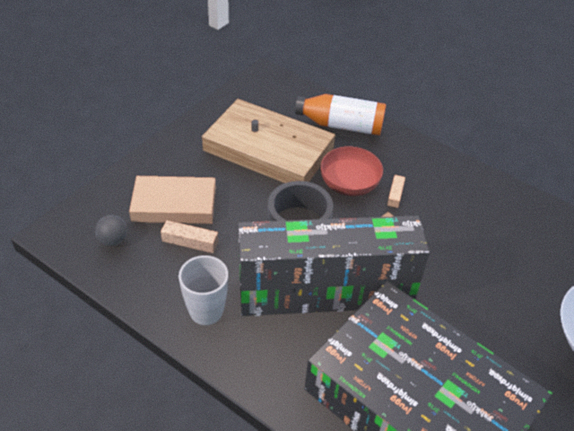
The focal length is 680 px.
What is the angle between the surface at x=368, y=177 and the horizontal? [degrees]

around 0°

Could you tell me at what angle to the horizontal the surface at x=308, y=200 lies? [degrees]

around 90°

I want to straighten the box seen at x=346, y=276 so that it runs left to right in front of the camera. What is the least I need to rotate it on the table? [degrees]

around 5°

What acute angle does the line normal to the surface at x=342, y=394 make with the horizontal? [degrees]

around 0°

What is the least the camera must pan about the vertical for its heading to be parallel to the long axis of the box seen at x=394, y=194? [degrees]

around 13°

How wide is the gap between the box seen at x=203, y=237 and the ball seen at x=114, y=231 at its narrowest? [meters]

around 0.047 m

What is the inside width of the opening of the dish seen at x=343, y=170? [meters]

around 0.093 m

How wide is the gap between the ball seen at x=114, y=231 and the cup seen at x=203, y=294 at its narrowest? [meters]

around 0.135 m

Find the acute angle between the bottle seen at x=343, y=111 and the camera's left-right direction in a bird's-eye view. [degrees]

around 12°

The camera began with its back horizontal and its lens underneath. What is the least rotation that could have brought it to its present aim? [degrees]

around 43°

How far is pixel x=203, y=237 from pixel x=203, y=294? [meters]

around 0.149 m

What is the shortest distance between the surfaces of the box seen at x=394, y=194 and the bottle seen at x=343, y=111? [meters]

around 0.096 m

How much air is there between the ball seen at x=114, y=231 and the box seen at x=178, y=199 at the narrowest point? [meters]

around 0.019 m

